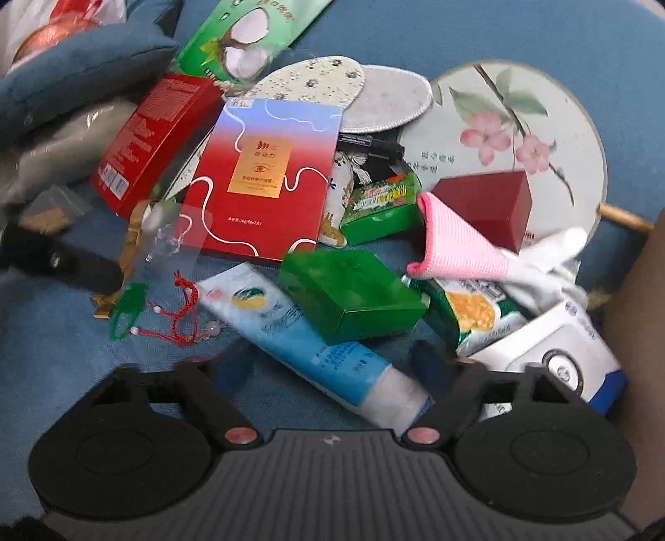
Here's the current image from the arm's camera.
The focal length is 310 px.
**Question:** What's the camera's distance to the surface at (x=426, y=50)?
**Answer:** 22.8 cm.

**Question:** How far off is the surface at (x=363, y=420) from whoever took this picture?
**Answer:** 13.5 cm.

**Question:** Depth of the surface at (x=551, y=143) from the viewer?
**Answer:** 18.6 cm.

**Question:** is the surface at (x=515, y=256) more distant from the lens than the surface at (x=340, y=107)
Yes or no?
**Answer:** No.

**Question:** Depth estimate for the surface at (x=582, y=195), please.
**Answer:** 17.0 cm.

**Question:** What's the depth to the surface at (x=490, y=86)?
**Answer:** 21.0 cm.

